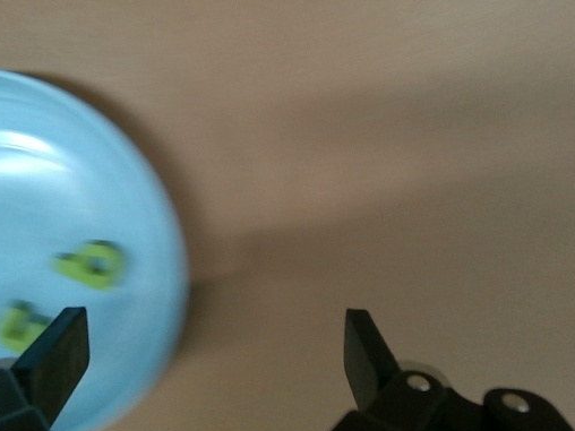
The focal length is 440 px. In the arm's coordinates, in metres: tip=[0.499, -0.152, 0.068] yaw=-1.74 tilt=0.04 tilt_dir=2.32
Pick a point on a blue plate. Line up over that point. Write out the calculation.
Blue plate: at (22, 210)
Spot straight below the gripper: (228, 265)
Error right in the picture ≈ -0.110 m
Error up in the picture ≈ 0.033 m
Picture right, in the arm's axes = (cos(yaw), sin(yaw)) = (cos(-1.74), sin(-1.74)) = (-0.168, -0.986)
Picture up, in the arm's axes = (-sin(yaw), cos(yaw)) = (0.986, -0.168)
Move = error right · picture right + error up · picture up = -0.110 · (-0.168, -0.986) + 0.033 · (0.986, -0.168) = (0.051, 0.103) m
Target = tip + move = (0.499, -0.152) + (0.051, 0.103) = (0.550, -0.049) m
Length of the move = √(0.051² + 0.103²) = 0.115 m
Lined up already (within 0.02 m)? 0.115 ≥ 0.02, so no
